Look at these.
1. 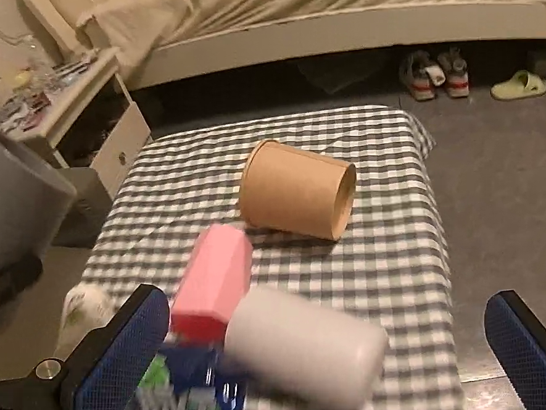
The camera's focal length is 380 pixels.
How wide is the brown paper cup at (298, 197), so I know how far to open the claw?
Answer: 7.5 centimetres
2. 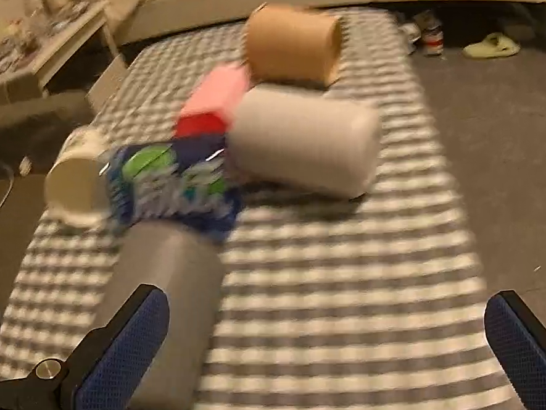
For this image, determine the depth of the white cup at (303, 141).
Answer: 25.6 centimetres
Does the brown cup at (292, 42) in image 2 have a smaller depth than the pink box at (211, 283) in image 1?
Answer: no
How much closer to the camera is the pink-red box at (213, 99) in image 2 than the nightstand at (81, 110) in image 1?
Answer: 66.0 centimetres
